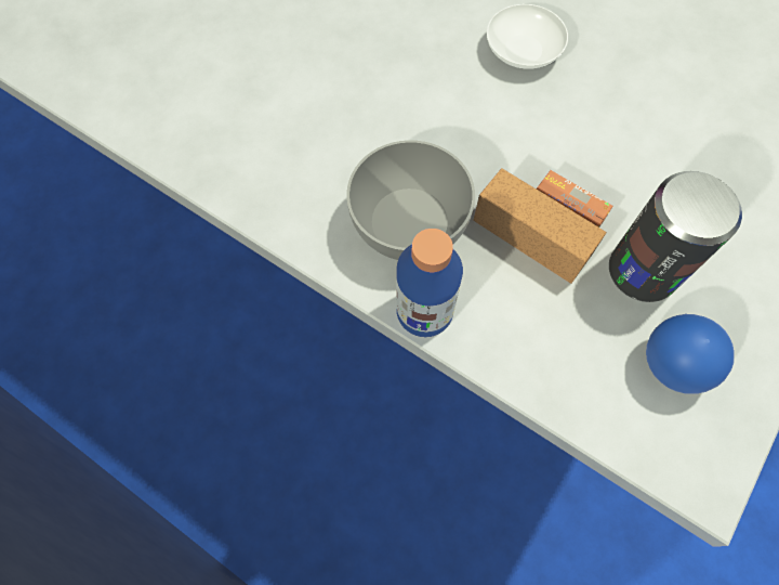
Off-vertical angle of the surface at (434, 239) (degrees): 90
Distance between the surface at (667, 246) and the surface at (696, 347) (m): 0.083
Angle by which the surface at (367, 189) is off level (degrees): 64
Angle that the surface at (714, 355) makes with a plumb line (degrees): 68
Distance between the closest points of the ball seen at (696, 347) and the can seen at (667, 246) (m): 0.026
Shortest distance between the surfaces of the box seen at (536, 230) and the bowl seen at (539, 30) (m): 0.149
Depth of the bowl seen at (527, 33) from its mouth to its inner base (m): 0.022
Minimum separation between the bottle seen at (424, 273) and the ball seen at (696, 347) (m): 0.166
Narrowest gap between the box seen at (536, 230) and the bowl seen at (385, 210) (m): 0.005
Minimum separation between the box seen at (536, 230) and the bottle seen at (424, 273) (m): 0.078
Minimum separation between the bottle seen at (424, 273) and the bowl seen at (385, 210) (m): 0.007
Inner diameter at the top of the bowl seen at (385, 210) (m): 0.110
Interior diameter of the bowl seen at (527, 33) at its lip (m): 0.085
